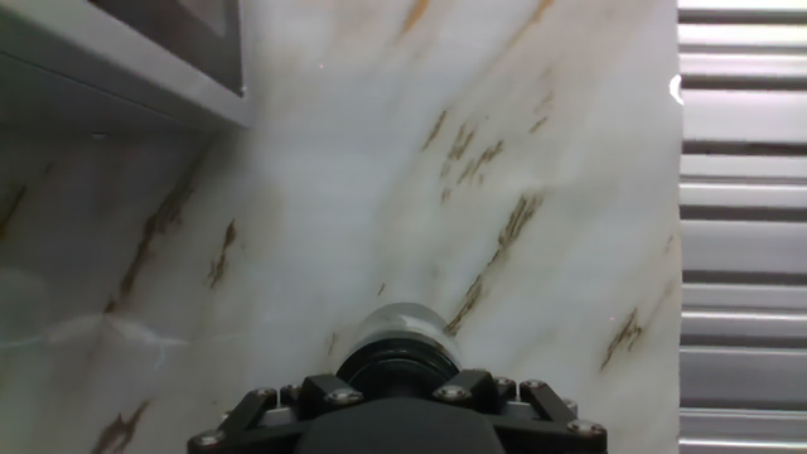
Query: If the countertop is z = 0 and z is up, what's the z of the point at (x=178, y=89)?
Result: 4.9 inches
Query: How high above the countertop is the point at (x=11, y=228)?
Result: 0.0 inches
